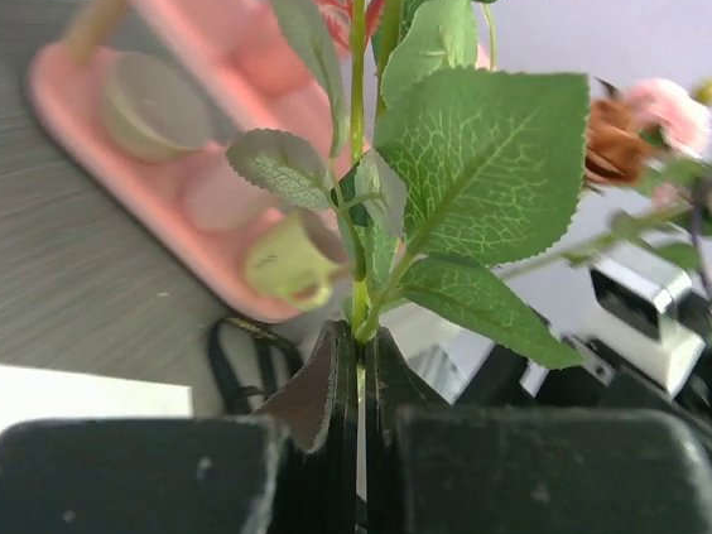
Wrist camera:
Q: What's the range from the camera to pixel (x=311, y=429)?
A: I'd say 71mm.
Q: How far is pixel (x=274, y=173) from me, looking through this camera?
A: Roughly 122mm.
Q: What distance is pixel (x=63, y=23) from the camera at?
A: 582mm from the camera.
